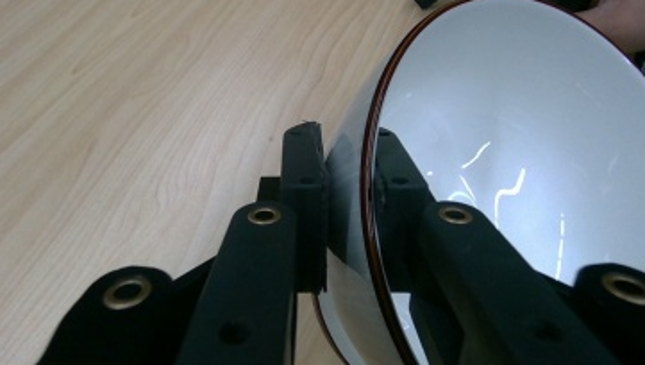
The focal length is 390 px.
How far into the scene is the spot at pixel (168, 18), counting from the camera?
0.347 m
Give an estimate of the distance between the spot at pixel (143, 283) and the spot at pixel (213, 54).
0.305 m
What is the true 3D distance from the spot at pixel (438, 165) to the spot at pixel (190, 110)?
0.217 m
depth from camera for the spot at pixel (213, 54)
0.332 m
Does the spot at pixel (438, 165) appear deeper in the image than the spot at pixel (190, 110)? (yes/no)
no
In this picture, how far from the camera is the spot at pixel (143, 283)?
0.064 m
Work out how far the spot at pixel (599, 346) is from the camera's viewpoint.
0.050 m
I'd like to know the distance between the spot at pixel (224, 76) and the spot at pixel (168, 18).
0.087 m
